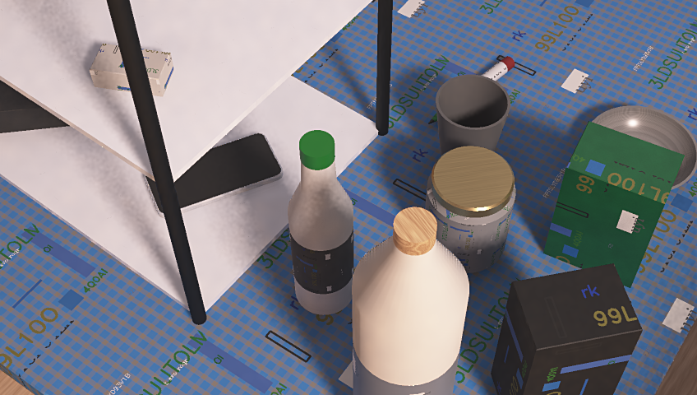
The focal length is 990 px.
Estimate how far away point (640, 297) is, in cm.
100.5
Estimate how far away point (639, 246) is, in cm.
95.6
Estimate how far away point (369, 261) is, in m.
0.729
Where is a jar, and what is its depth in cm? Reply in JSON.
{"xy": [472, 204], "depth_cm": 94.0}
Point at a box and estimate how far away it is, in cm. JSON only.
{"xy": [611, 201], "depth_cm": 92.8}
